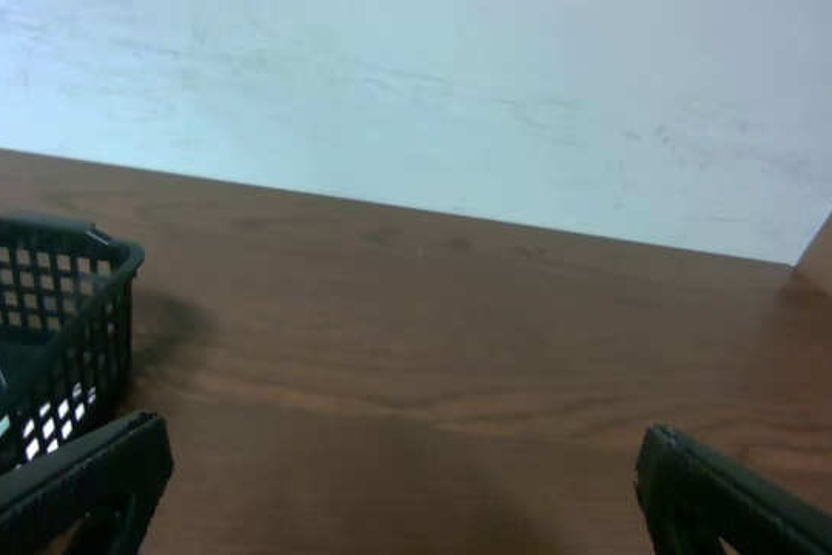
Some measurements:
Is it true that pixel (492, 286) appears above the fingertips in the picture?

Yes.

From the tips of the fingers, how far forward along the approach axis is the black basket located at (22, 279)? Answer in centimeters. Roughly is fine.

21 cm forward.

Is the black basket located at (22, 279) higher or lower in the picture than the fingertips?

The black basket located at (22, 279) is higher in the picture.

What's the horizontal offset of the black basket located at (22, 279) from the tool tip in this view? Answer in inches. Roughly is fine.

Should be 9 in to the left.

